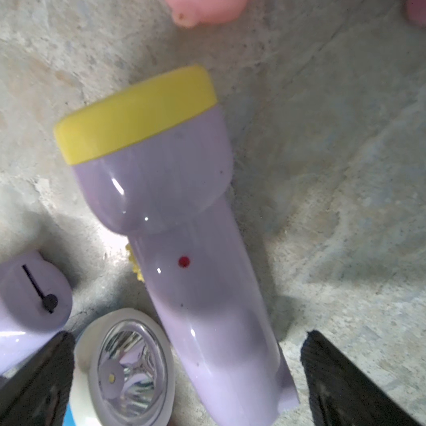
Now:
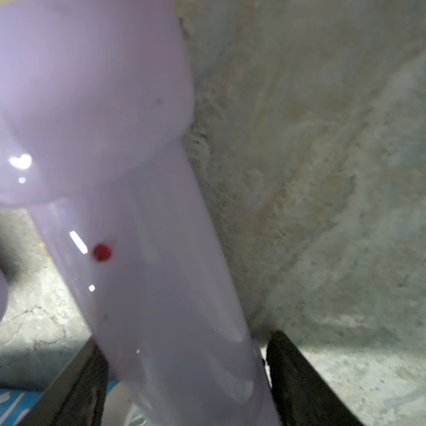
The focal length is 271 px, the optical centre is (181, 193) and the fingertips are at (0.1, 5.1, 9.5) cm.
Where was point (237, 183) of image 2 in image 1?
[254, 215]
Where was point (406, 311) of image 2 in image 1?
[383, 313]
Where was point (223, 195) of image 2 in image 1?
[243, 224]
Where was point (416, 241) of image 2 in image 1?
[386, 260]
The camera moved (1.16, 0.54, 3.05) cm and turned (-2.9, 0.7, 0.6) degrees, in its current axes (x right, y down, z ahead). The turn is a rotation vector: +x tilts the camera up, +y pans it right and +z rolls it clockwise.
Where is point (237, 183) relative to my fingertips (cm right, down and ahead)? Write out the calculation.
Same point in image 1: (254, 215)
Lens distortion: small, but non-square pixels can throw off triangulation
Depth by eye ~ 8.1 cm
Right of the camera = (x - centre x) * depth / focal length = (237 - 181) * 8.1 / 271 = 1.7 cm
Down from the camera = (y - centre y) * depth / focal length = (183 - 193) * 8.1 / 271 = -0.3 cm
From the fingertips = (right, down, depth) - fingertips = (1.7, -0.3, 8.1) - (0.1, 5.1, 9.5) = (1.6, -5.4, -1.4) cm
Would the fingertips close on that exact spot? no
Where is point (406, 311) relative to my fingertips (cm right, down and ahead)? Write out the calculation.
Same point in image 1: (383, 313)
Lens distortion: small
Without the rotation = (383, 313) rotated by (2.9, -0.7, -0.6) degrees = (375, 294)
Parallax in x = 375 - 406 = -31 px
Pixels from centre = 375 - 181 = 194 px
Depth = (focal length * move right - pixels from centre * move ahead) / parallax = (271 * 1.16 - 194 * 3.05) / (-31) = (314.36 - 591.7) / (-31) = -277.34 / (-31) = 8.9 cm
Right of the camera ~ 7.4 cm
Down from the camera ~ 3.6 cm
From the fingertips = (right, down, depth) - fingertips = (7.4, 3.6, 8.9) - (0.1, 5.1, 9.5) = (7.3, -1.5, -0.6) cm
Would the fingertips close on that exact spot? no
